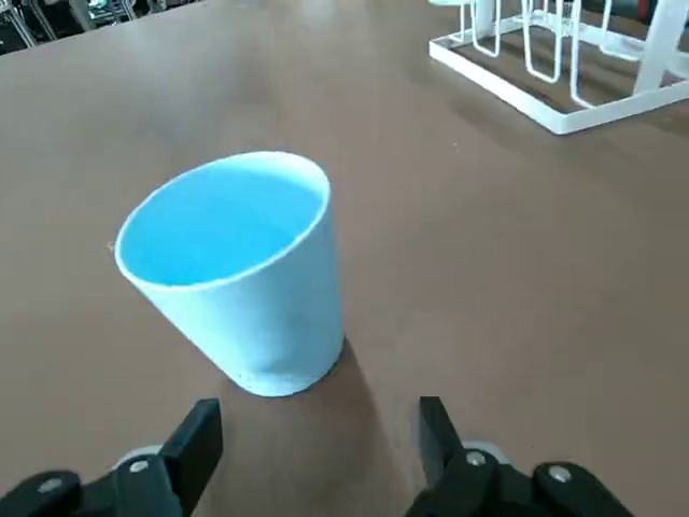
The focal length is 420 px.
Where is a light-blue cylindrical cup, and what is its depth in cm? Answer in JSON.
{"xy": [253, 280], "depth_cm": 12.1}
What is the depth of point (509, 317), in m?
0.190
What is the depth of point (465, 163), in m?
0.288
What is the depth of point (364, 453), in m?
0.157
